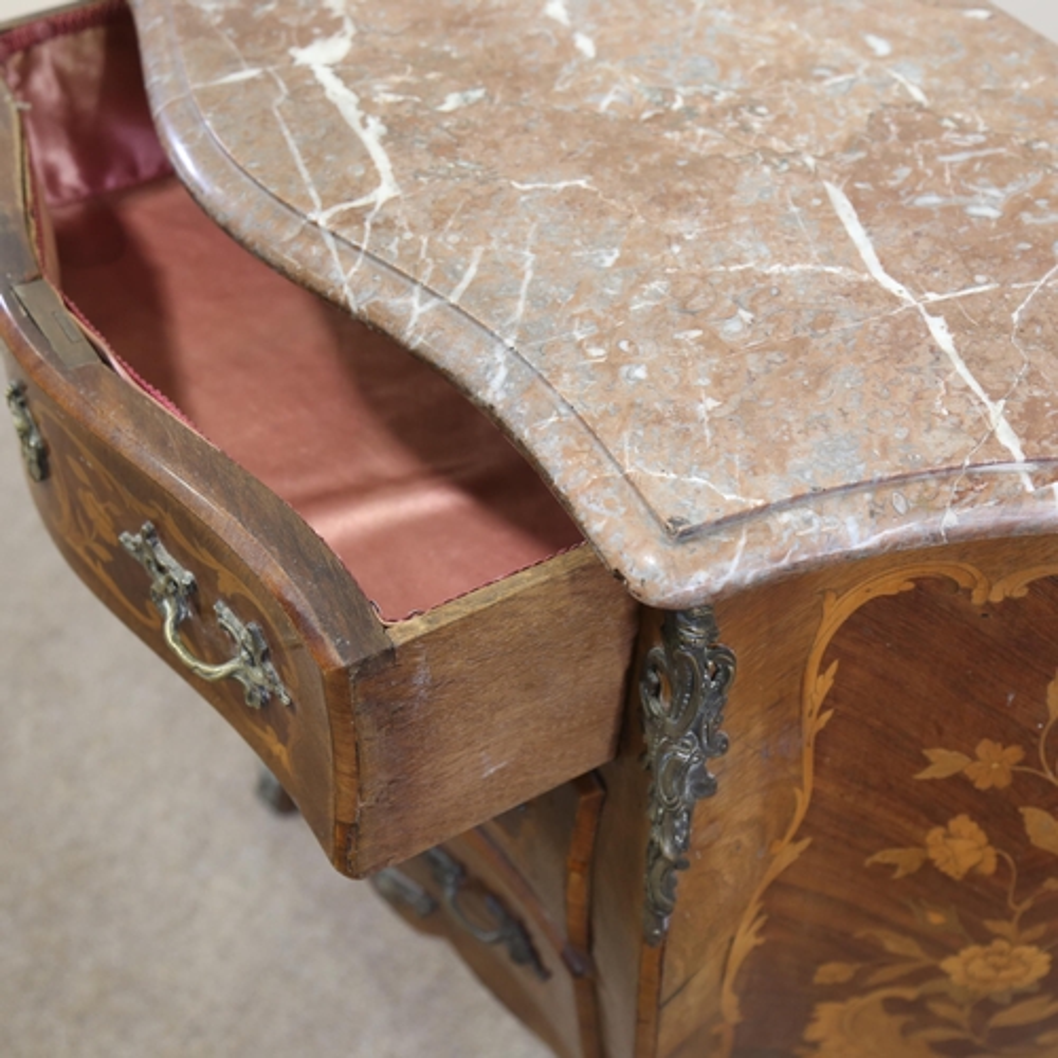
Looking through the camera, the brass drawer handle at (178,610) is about 1007 millimeters away.
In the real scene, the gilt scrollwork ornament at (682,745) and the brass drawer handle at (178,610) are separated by 251 millimeters, point to point.
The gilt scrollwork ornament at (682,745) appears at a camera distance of 934 millimeters.
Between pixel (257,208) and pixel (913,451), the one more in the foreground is pixel (913,451).
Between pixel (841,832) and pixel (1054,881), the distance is 113 millimeters.
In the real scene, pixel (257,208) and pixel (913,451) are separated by 355 millimeters, point to point.
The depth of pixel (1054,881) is 1088 millimeters.
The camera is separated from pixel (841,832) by 1083 millimeters.
